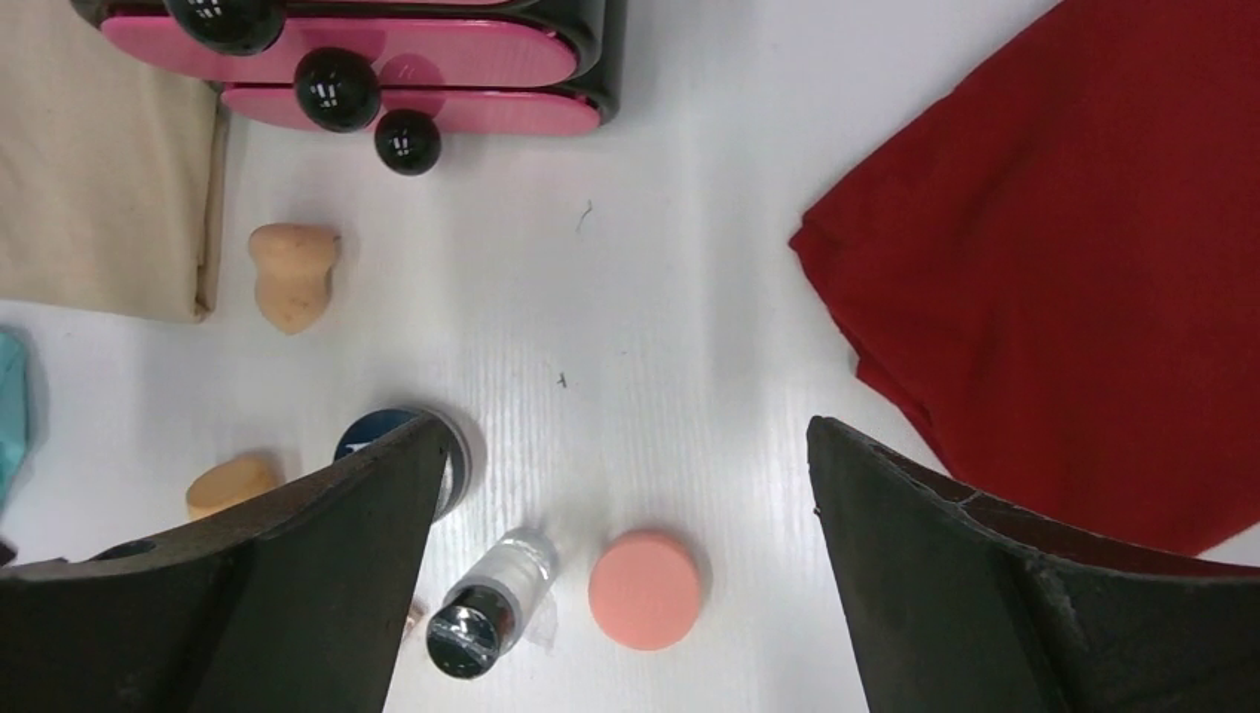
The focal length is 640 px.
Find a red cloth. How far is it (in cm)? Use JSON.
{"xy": [1030, 248], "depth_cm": 27.8}
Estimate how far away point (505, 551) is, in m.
0.298
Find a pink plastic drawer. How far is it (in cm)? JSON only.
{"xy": [427, 52], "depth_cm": 23.4}
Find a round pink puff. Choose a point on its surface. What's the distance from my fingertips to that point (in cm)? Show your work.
Where the fingertips would meet: pixel (619, 431), depth ≈ 15.0 cm
Round pink puff: pixel (645, 578), depth ≈ 30.8 cm
Forward = object depth − fingertip depth = 30.8 − 15.0 = 15.8 cm
Right of the fingertips ≈ 1.1 cm
Down from the fingertips ≈ 8.9 cm
Distance = √(forward² + right² + down²) = √(15.8² + 1.1² + 8.9²) = 18.2 cm
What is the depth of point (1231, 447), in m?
0.265
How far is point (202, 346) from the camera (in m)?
0.350
